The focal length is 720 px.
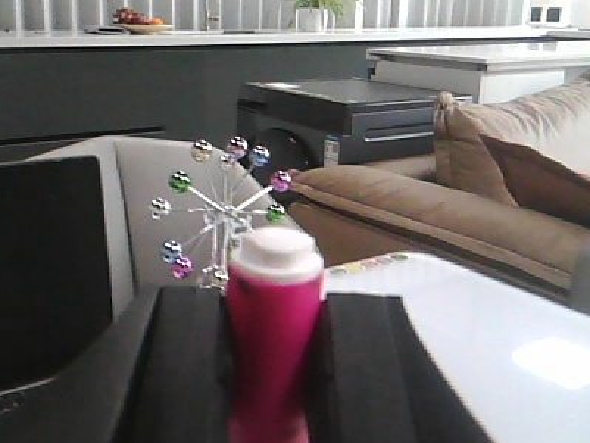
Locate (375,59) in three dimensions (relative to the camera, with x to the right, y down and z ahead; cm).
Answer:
(28.1, -56.3, 248.9)

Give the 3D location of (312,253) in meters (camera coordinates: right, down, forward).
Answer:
(0.003, 0.005, 0.109)

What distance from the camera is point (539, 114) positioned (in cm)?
200.8

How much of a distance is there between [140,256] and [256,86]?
1.46 metres

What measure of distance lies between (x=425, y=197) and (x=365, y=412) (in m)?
1.54

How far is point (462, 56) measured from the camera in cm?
221.7

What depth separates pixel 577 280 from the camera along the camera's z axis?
1092 mm

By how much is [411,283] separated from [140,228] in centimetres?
38.0

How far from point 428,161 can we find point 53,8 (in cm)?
246.9

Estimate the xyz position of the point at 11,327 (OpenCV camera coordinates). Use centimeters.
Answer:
(-25.9, 9.6, 66.1)

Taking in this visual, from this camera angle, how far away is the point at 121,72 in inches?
130.86

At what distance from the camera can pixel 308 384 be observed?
110 mm

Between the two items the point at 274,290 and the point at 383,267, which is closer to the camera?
the point at 274,290

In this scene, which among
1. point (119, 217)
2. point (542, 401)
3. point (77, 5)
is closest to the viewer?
point (542, 401)

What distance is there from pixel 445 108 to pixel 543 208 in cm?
44.6

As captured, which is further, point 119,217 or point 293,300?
point 119,217

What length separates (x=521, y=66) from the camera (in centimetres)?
220.4

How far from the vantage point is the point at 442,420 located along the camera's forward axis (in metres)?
0.09

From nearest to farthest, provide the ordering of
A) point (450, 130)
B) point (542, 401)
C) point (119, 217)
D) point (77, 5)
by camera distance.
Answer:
point (542, 401)
point (119, 217)
point (450, 130)
point (77, 5)

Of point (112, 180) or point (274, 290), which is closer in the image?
point (274, 290)

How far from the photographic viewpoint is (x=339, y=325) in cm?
10.1

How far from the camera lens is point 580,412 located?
675 millimetres

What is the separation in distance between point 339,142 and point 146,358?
1.94m
